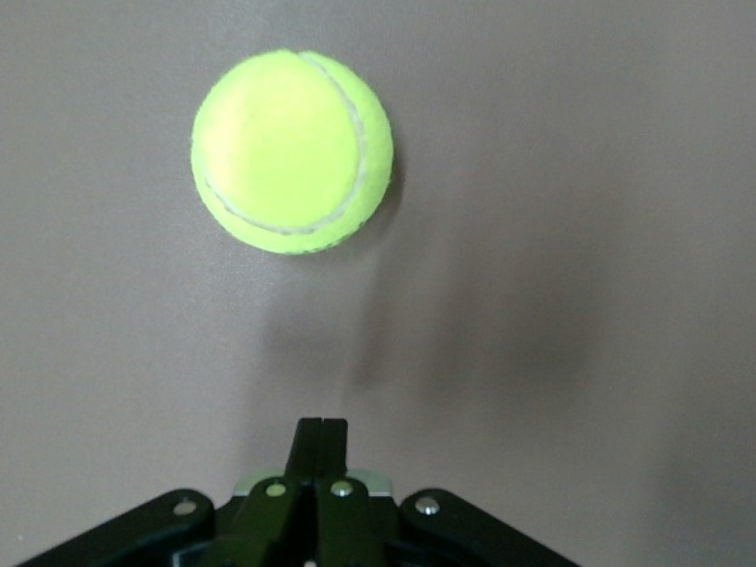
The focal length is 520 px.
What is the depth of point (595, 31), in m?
0.19
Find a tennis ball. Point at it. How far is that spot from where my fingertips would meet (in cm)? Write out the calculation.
Where the fingertips would meet: at (321, 448), depth ≈ 16.4 cm
Tennis ball: at (291, 132), depth ≈ 15.0 cm
Ahead = object depth - fingertip depth = 15.0 - 16.4 = -1.4 cm
Right of the fingertips ≈ -0.8 cm
Down from the fingertips ≈ -9.7 cm
Straight-line distance = √(ahead² + right² + down²) = √((-1.4)² + (-0.8)² + (-9.7)²) = 9.8 cm
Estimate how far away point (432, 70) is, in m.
0.20
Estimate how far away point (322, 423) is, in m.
0.16
